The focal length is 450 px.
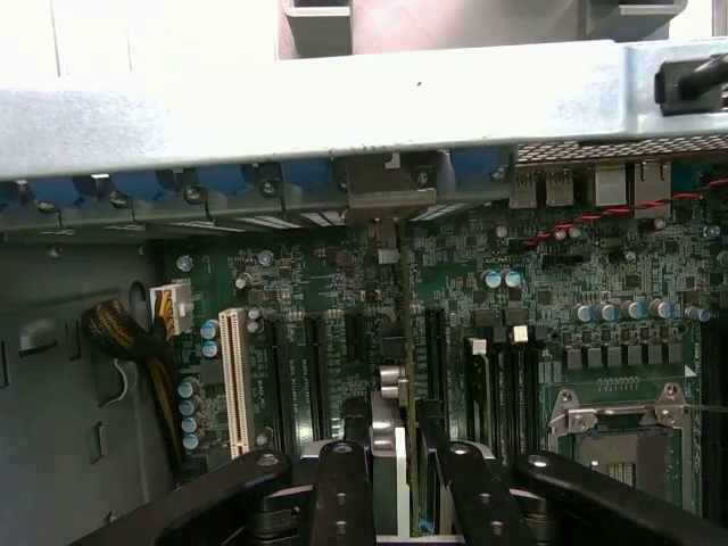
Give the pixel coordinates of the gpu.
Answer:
(393, 342)

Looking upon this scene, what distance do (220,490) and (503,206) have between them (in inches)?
7.30

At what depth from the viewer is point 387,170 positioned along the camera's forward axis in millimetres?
118

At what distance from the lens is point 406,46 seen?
0.237 meters

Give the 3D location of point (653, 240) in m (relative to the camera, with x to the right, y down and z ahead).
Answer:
(0.150, -0.020, 0.228)

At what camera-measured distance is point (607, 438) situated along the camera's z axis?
9.14 inches

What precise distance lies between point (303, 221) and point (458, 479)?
0.347 ft

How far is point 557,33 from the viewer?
0.236 m

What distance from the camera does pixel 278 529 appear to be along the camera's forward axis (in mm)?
95

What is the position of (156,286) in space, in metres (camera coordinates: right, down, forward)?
(-0.105, 0.004, 0.228)

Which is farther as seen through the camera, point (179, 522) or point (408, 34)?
point (408, 34)

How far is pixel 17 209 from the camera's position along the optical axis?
118 millimetres

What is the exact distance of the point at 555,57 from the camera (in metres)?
0.077

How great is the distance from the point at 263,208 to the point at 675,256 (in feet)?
0.712

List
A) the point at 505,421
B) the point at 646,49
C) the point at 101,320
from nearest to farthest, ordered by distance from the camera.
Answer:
the point at 646,49 < the point at 101,320 < the point at 505,421

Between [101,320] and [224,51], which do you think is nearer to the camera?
[101,320]

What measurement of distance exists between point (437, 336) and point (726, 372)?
0.500 ft

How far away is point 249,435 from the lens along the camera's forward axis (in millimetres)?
223

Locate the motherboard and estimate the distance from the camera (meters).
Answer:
[546,296], 0.229 meters
